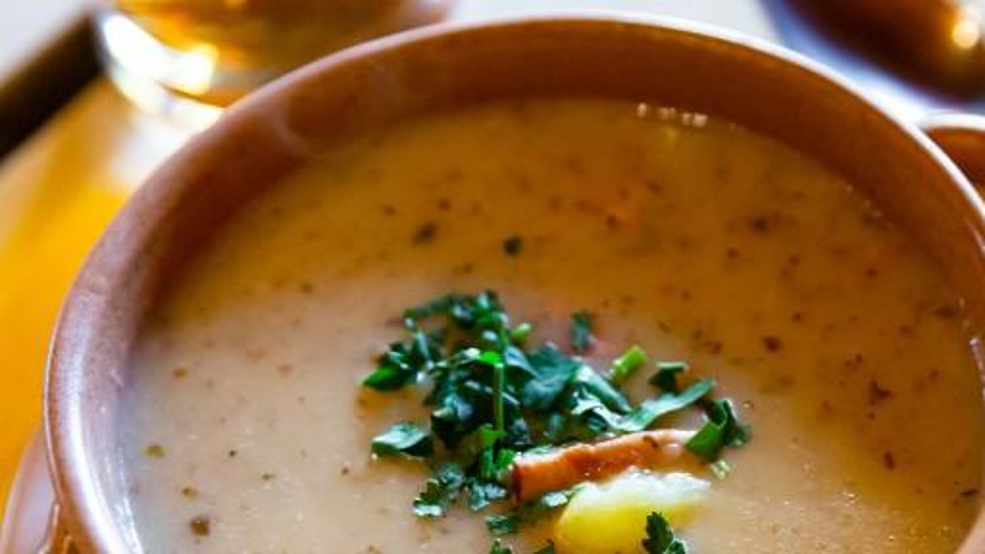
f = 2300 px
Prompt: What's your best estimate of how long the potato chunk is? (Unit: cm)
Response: It comes to about 2.1 cm.

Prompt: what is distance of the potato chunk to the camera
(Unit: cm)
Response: That's 30.4 cm.

